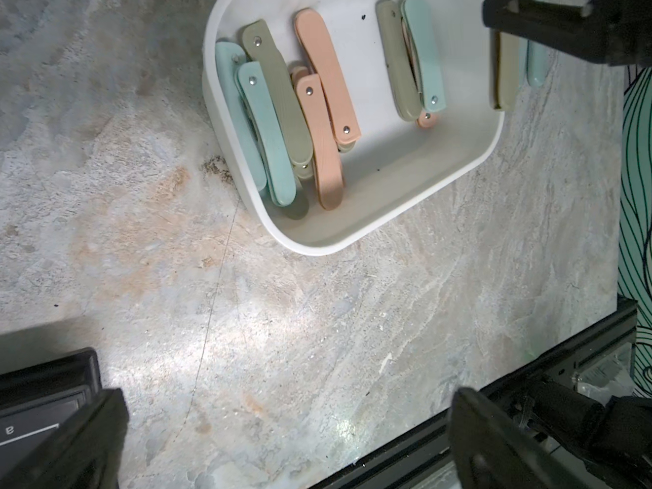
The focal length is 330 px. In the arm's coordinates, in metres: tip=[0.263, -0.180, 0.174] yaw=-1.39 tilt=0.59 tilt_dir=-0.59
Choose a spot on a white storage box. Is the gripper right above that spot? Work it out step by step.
White storage box: pixel (403, 161)
Where the gripper would land: (188, 276)
Gap right in the image ~ 0.197 m
Gap up in the image ~ 0.084 m
Image right, in the arm's axes = (cos(yaw), sin(yaw)) = (cos(-1.39), sin(-1.39)) = (0.180, -0.984)
Image up, in the arm's axes = (-sin(yaw), cos(yaw)) = (0.984, 0.180)
Move = gap right * image right + gap up * image up = 0.197 * (0.180, -0.984) + 0.084 * (0.984, 0.180) = (0.118, -0.179) m
Goal = tip + move = (0.263, -0.180) + (0.118, -0.179) = (0.381, -0.359) m
Length of the move = sqrt(0.118**2 + (-0.179)**2) = 0.214 m
Lined up (within 0.02 m)? 0.214 >= 0.02, so no
